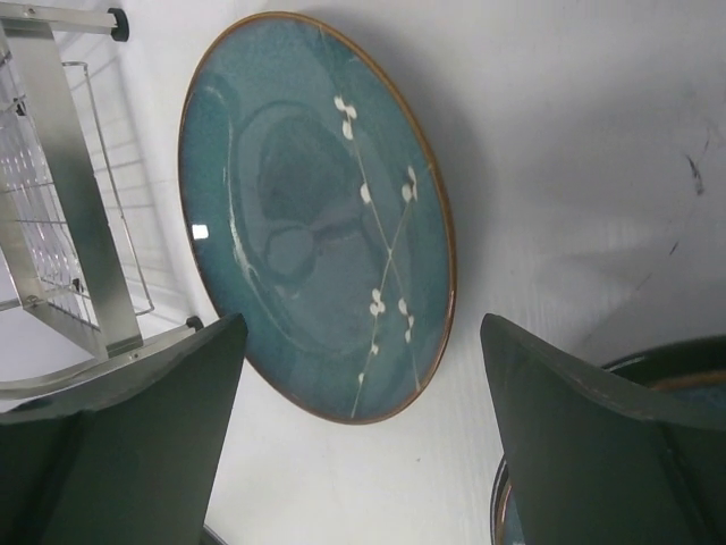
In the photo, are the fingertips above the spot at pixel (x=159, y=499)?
Yes.
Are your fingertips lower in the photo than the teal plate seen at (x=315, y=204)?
Yes.
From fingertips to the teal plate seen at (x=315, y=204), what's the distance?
11.8 cm.
